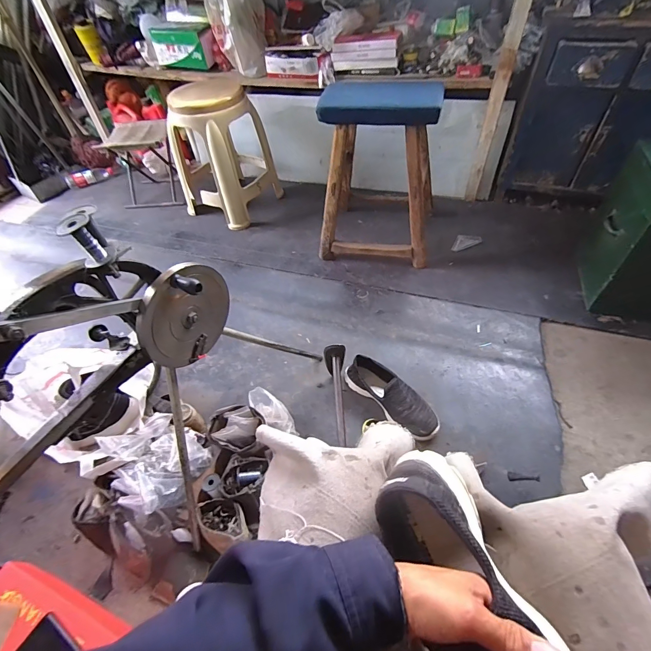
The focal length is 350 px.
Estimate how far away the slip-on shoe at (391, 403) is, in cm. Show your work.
Opposite edges: (351, 363), (437, 433)
Physical size parallel to the image plane ≈ 28.0 cm
Size in pixels = √((437 − 351)² + (433 − 363)²) = 111 px
Distance = focal length × physical size ÷ size in pixels = 350 × 28.0 ÷ 111 = 88.3 cm
